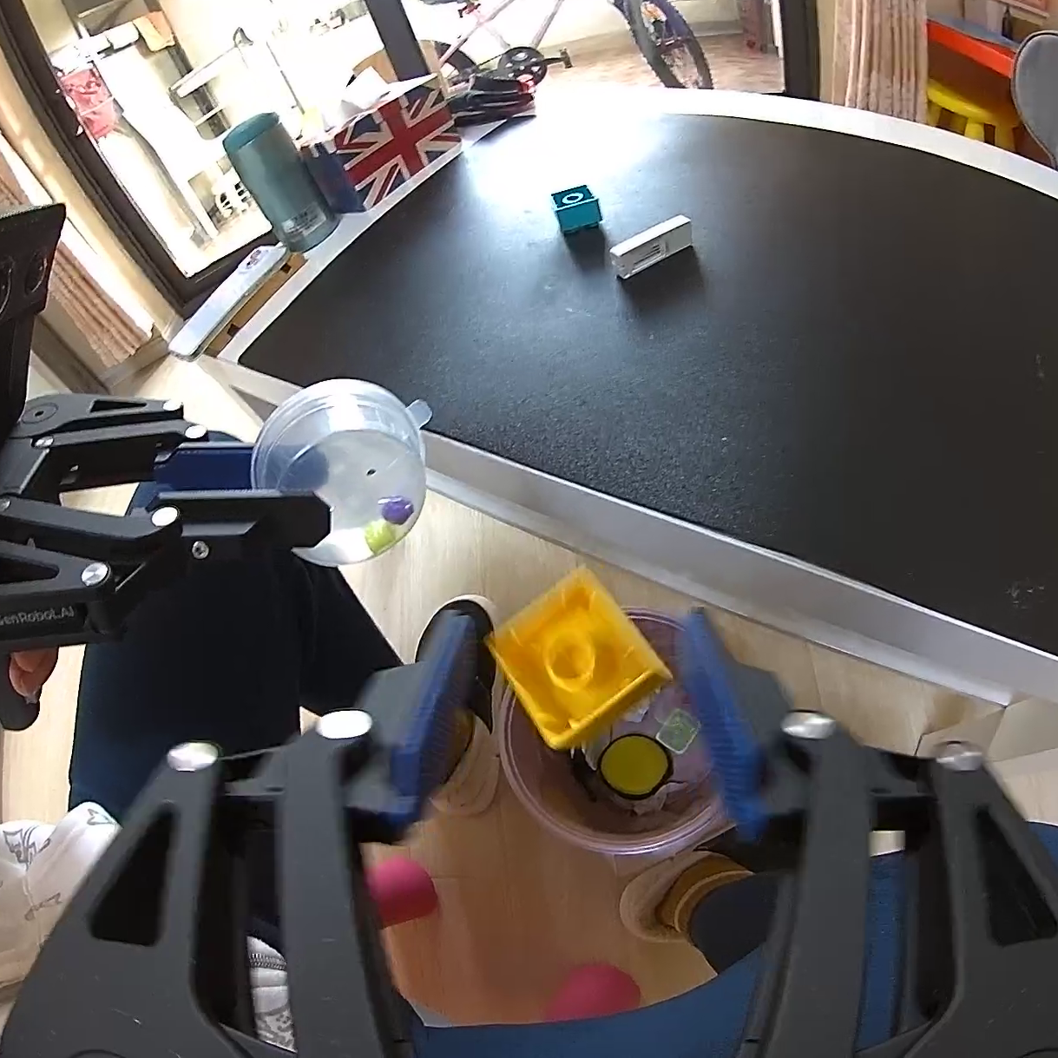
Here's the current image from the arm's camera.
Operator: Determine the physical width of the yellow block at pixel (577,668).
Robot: about 0.030 metres
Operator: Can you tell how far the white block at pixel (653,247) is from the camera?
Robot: about 0.297 metres
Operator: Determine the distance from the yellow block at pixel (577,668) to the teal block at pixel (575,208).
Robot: about 0.316 metres
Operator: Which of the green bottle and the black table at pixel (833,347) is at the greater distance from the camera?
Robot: the green bottle
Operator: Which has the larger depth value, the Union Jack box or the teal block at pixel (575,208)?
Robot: the Union Jack box
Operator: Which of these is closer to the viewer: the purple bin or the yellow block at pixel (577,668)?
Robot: the yellow block
